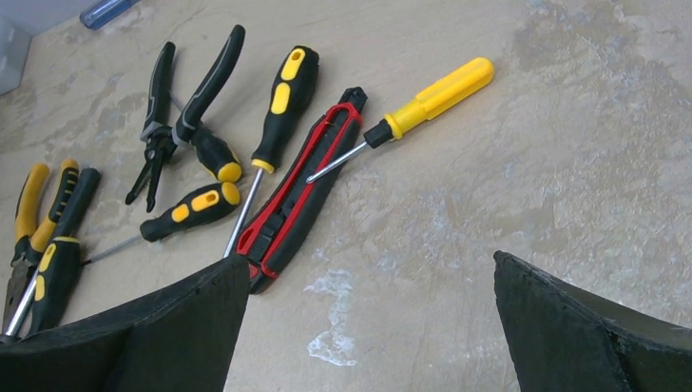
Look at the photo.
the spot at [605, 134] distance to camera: 236 millimetres
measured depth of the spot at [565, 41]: 269 millimetres
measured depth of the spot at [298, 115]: 315 millimetres
